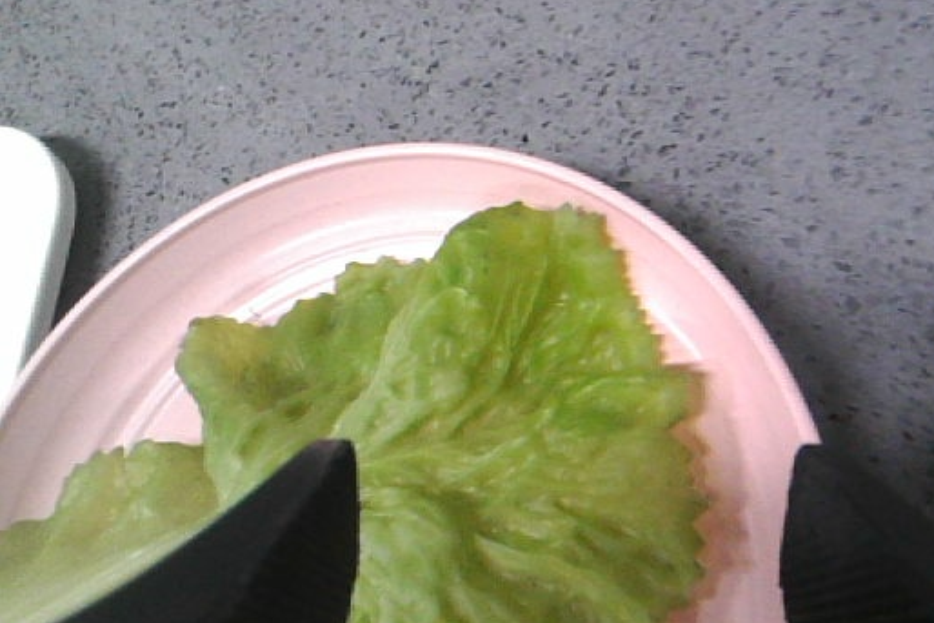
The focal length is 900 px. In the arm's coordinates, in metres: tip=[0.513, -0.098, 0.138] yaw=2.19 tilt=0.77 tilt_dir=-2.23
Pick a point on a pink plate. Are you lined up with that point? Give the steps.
Pink plate: pixel (269, 244)
Where the gripper would land, going straight down: (661, 550)
Offset right in the image ≈ -0.095 m
Offset up in the image ≈ 0.073 m
Image right, in the arm's axes = (cos(yaw), sin(yaw)) = (cos(2.19), sin(2.19)) = (-0.580, 0.814)
Image up, in the arm's axes = (-sin(yaw), cos(yaw)) = (-0.814, -0.580)
Move = offset right · image right + offset up · image up = -0.095 · (-0.580, 0.814) + 0.073 · (-0.814, -0.580) = (-0.004, -0.120) m
Goal = tip + move = (0.513, -0.098) + (-0.004, -0.120) = (0.509, -0.218) m
Distance to move = √((-0.004)² + (-0.120)²) = 0.120 m
Lined up (within 0.02 m)? 0.120 ≥ 0.02, so no
